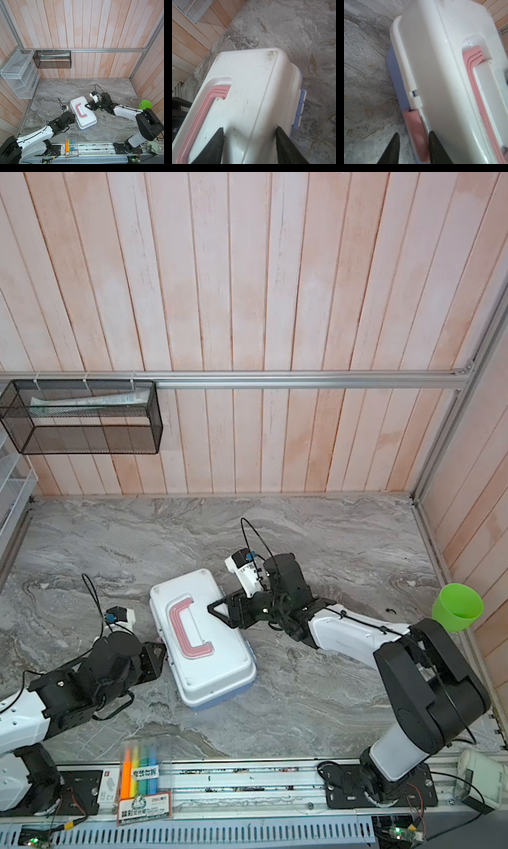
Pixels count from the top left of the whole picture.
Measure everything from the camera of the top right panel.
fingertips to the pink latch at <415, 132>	0.006 metres
